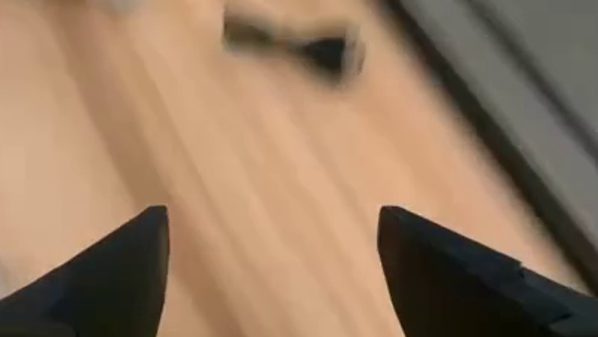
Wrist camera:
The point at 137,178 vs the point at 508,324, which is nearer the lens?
The point at 508,324.
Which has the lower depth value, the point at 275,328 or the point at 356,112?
The point at 275,328.
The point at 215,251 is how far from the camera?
33.7 cm.
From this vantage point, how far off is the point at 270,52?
39.8 cm.
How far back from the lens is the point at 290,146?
37.7 cm.
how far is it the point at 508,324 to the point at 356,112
34.0 cm.
